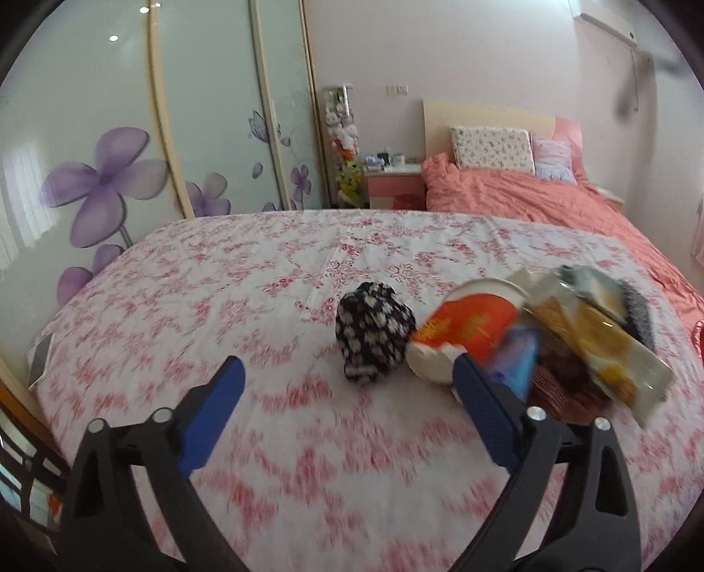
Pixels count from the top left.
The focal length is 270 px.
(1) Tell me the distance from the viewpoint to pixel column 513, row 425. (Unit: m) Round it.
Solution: 0.06m
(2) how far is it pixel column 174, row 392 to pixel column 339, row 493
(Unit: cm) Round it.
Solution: 17cm
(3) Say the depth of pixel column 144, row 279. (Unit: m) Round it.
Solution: 0.38m
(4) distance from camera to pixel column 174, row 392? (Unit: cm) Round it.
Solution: 20cm
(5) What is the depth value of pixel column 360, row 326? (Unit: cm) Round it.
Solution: 19cm
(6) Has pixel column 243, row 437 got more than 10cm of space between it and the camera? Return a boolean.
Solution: true
